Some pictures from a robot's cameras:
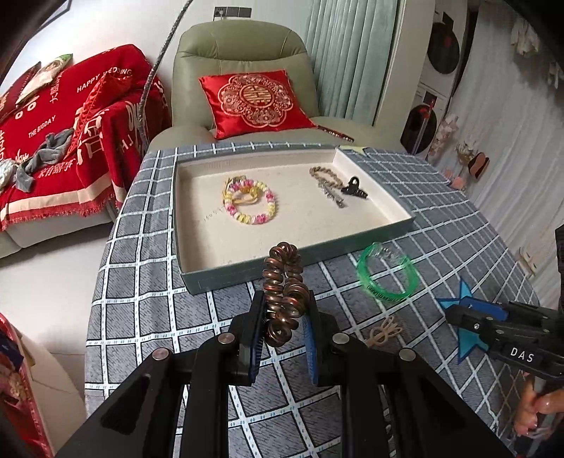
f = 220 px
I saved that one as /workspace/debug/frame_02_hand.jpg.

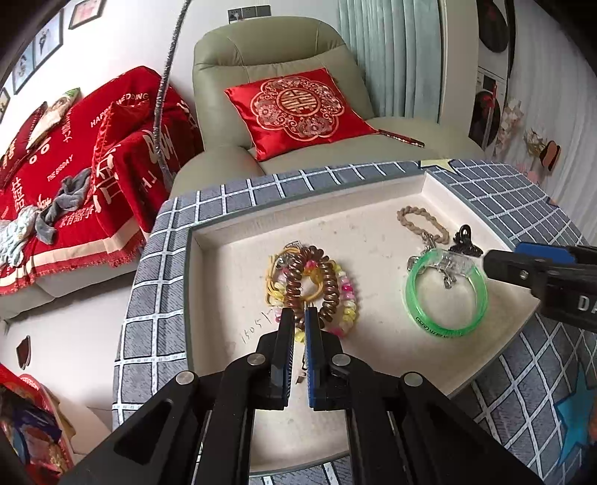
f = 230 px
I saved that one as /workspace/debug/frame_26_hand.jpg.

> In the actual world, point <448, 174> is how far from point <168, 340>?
44.7 centimetres.
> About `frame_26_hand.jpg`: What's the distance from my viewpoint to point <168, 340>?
16.5 centimetres.
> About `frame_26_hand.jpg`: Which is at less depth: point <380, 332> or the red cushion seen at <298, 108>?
Point <380, 332>.
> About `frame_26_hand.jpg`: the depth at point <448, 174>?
31.6 centimetres.
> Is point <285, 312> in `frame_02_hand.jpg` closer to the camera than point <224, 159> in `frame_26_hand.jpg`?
Yes.
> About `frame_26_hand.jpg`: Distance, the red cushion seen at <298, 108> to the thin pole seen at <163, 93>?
41.9 centimetres.
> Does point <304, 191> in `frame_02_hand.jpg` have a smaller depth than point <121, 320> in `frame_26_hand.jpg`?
Yes.
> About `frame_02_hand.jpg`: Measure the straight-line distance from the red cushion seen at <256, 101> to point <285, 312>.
86.4 centimetres.
